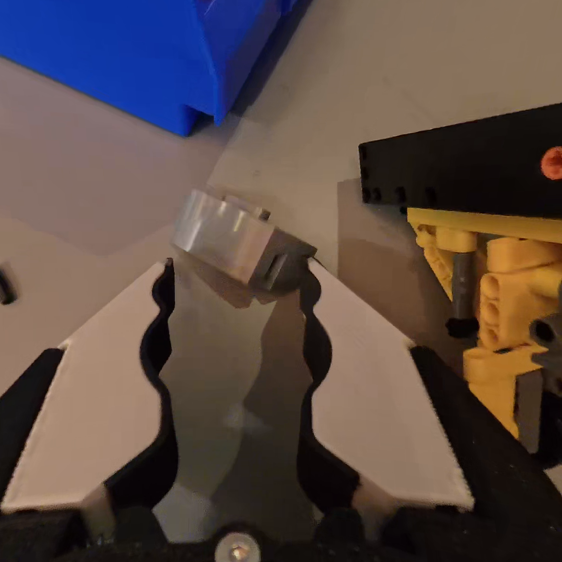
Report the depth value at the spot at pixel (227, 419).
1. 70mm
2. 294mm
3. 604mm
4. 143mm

4.

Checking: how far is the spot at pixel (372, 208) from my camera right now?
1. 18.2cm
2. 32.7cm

1.

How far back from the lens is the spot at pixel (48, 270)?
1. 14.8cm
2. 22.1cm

1.

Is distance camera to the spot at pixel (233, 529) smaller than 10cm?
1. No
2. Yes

1.

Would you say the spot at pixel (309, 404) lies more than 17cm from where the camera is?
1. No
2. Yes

1.

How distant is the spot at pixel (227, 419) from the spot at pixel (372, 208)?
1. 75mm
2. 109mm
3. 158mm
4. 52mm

2.

